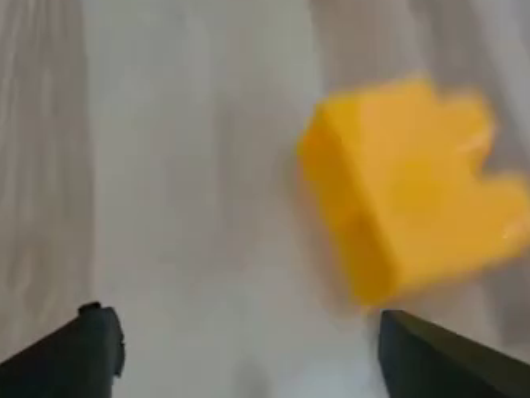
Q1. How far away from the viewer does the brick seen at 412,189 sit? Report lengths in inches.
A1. Roughly 6.0 inches

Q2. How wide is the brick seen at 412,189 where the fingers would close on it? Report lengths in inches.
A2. Roughly 2.4 inches

